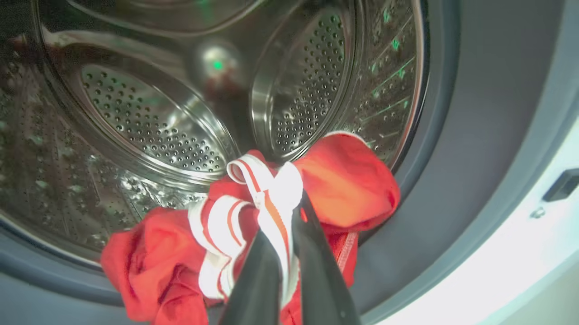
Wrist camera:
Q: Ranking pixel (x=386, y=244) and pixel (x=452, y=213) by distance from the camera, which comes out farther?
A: Pixel (x=386, y=244)
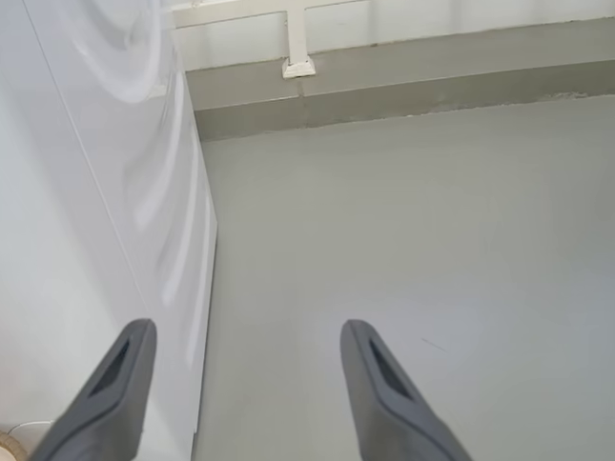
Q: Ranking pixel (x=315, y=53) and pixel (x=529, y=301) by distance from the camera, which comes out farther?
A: Pixel (x=315, y=53)
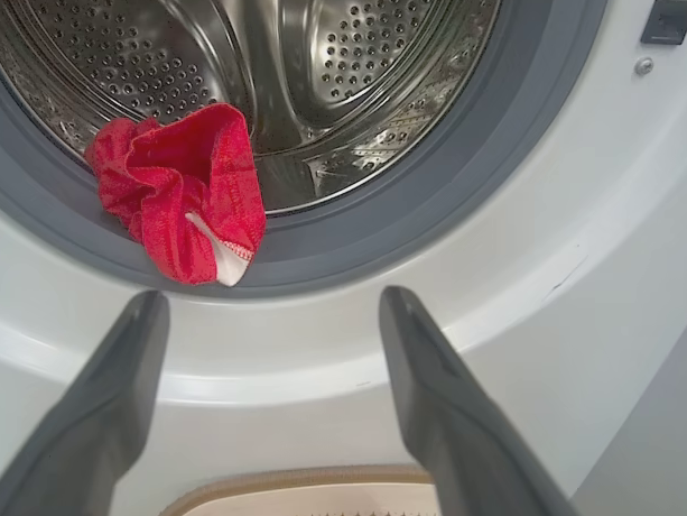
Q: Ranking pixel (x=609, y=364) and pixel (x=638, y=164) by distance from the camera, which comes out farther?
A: Pixel (x=609, y=364)
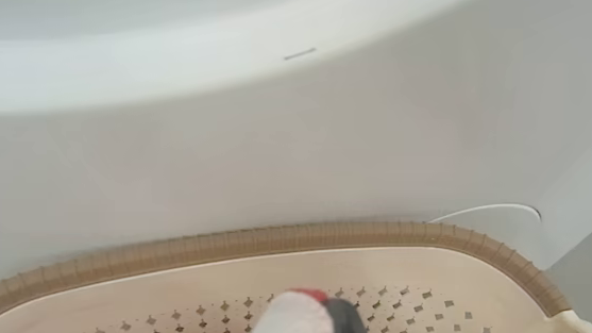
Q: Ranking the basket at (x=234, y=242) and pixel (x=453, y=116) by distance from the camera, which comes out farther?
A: The basket at (x=234, y=242)
